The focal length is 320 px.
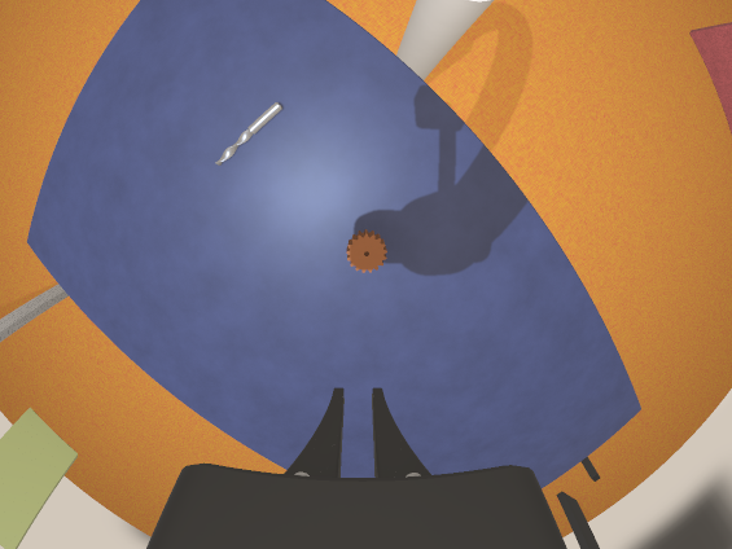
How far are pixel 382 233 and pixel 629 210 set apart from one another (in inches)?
55.89

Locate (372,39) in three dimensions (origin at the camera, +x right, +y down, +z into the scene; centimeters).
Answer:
(0.9, -26.0, 28.9)

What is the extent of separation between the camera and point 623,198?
1.085 metres

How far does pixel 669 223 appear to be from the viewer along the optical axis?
112.2 cm

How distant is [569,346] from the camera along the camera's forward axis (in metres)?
0.434

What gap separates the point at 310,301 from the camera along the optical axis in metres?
0.396

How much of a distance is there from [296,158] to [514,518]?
1.168 ft

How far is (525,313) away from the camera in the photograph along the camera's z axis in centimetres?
41.0

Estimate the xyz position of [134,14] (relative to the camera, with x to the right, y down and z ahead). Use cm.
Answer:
(-31.3, -35.3, 24.8)

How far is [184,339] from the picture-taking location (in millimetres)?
416

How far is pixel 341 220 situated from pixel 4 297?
266.0 cm

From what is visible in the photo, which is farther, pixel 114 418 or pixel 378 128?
pixel 114 418

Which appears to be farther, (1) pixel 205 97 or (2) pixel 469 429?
(2) pixel 469 429

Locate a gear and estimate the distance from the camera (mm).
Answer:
(369, 245), 348 mm

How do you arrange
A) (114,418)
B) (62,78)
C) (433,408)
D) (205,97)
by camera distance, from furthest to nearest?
1. (114,418)
2. (62,78)
3. (433,408)
4. (205,97)

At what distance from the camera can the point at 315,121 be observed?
1.054 ft

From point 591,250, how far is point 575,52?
0.852 meters

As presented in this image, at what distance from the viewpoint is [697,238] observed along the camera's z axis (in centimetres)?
115.0
